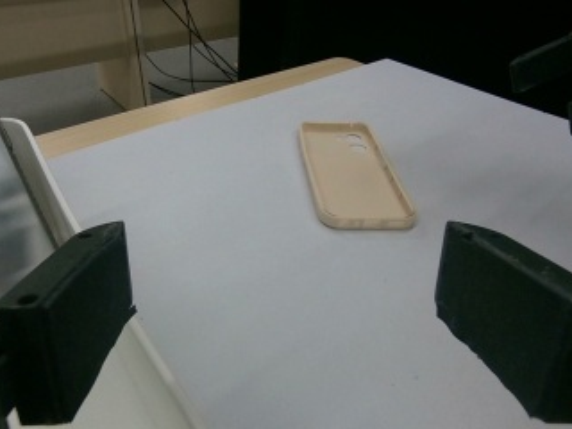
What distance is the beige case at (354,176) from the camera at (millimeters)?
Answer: 382 millimeters
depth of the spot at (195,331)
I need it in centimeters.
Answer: 23.5 centimeters
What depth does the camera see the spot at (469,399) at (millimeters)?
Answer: 222 millimeters
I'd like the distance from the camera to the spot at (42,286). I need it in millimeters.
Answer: 65 millimeters
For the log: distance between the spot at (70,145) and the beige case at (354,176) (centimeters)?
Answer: 32.1 centimeters
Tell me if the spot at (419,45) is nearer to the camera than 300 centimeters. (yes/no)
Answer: yes
